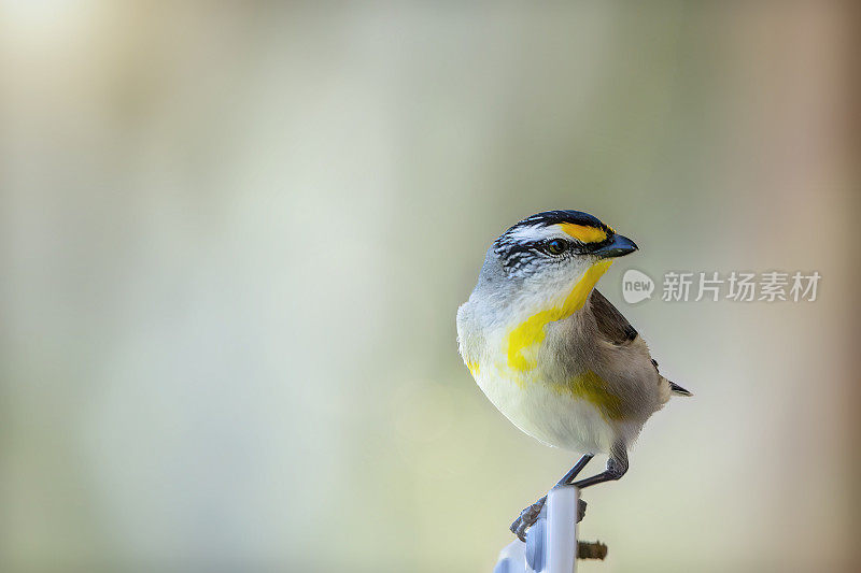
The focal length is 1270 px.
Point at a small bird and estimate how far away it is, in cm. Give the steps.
Location: (561, 343)
Edges: (528, 217), (580, 517)
Size in the image = √((580 - 528)² + (517 - 217)²) = 304 px
Real size ≈ 7.8 cm
Distance from the camera = focal length × real size / size in the image = 1270 × 7.8 / 304 = 32.6 cm
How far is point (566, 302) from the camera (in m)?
0.321
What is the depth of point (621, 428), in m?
0.337
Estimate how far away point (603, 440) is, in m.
0.334
